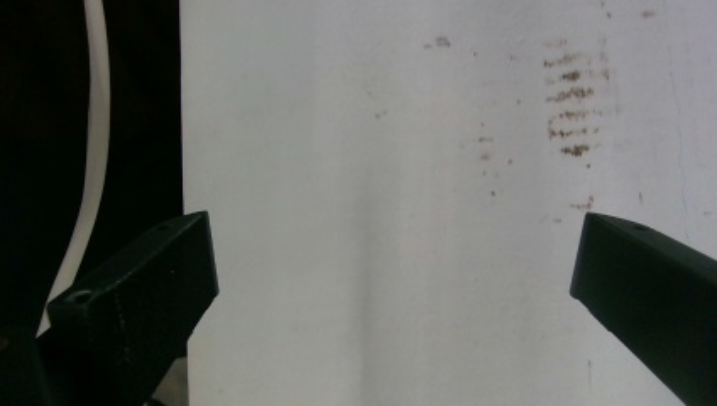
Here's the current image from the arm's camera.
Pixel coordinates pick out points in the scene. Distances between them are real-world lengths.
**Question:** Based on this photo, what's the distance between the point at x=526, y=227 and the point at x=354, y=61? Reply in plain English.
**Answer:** Somewhere around 5.6 inches.

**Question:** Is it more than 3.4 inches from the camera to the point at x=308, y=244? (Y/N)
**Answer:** Y

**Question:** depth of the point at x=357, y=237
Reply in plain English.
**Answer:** The depth is 8.6 inches.

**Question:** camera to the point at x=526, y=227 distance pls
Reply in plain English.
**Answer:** Around 8.5 inches.

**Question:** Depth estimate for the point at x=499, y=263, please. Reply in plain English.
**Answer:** Somewhere near 8.5 inches.

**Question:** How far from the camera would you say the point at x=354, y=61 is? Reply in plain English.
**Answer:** Looks like 8.8 inches.

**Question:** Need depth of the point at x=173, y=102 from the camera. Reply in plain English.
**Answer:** Roughly 9.3 inches.

